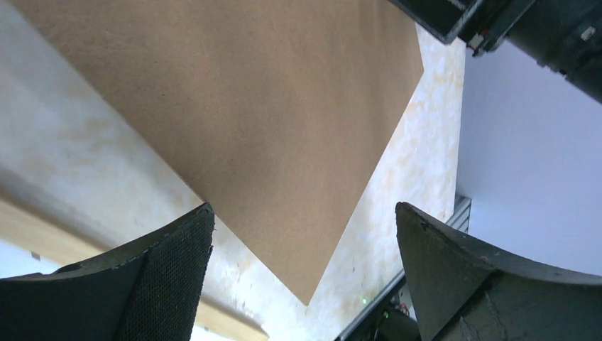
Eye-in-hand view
Input: Which way is the brown board @ x=260, y=87 from the gripper, left or right?
A) right
B) left
Output: B
Input: How far in front of the tool tip does the brown board @ x=260, y=87 sit along the gripper's pointing direction, ignoring sideways offset?
A) 11.4 cm
B) 23.8 cm
C) 16.4 cm
Output: A
